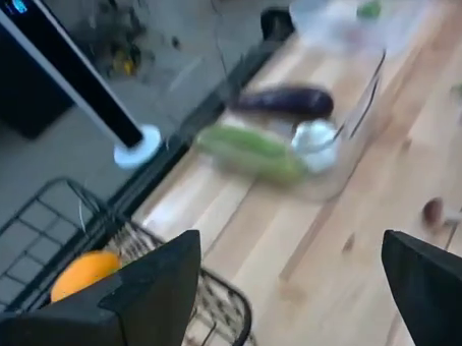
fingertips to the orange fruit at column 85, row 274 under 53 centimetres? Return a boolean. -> True
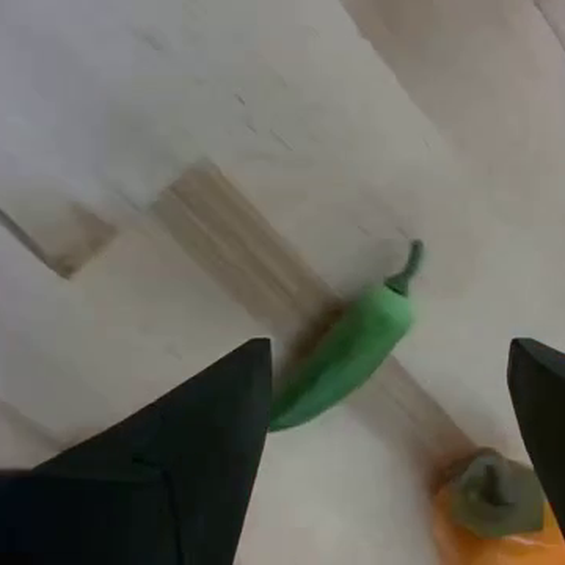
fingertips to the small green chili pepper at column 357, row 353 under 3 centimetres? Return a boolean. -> True
